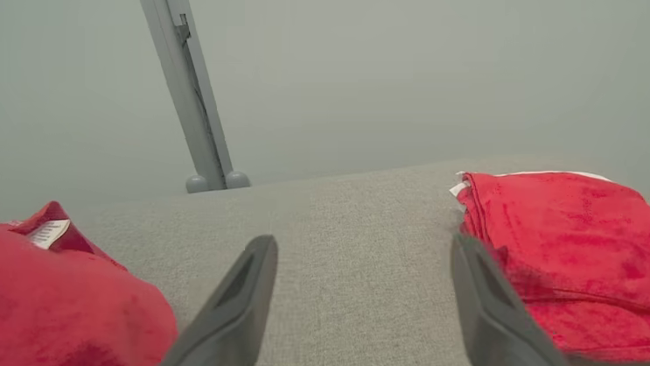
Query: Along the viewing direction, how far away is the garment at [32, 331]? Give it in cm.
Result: Roughly 15.9cm
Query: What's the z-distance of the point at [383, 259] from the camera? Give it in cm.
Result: Roughly 31.0cm
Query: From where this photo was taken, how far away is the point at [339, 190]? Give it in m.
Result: Roughly 0.429m
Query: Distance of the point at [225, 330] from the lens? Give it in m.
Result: Roughly 0.077m
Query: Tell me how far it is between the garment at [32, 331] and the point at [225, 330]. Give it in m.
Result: Roughly 0.124m
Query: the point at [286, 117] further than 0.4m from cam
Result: Yes
